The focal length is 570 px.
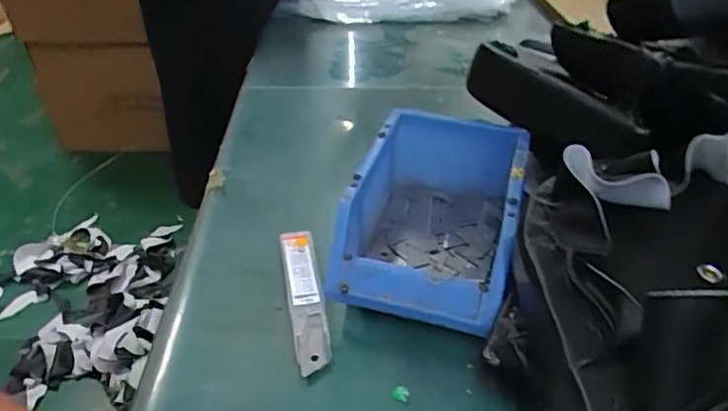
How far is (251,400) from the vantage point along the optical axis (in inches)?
14.01

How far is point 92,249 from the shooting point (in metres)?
1.439

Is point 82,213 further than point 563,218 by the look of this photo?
Yes

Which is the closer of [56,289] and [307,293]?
[307,293]

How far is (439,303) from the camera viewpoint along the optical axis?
0.377 meters

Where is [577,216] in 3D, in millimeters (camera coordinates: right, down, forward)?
(116, 6, 309)

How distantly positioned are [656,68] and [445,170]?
0.186 meters

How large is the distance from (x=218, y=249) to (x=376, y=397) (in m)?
0.187

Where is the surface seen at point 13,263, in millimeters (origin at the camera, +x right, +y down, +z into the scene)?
(-881, 145, 1435)

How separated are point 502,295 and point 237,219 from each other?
239 millimetres

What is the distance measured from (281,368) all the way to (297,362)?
0.011 m

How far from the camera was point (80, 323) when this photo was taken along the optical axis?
129.6cm

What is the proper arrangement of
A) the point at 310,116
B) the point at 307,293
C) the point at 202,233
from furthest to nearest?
the point at 310,116
the point at 202,233
the point at 307,293

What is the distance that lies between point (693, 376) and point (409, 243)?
10.34 inches

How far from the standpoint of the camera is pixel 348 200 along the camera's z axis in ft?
1.289

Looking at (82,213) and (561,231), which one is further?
(82,213)

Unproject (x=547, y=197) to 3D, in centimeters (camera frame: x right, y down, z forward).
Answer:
(10.9, -0.5, 33.8)

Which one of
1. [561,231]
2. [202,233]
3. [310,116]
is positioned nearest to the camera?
[561,231]

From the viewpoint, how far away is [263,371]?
1.218 feet

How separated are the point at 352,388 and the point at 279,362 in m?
0.052

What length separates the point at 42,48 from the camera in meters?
1.847

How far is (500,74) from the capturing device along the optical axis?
1.728ft

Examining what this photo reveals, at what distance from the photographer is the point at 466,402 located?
1.167 feet
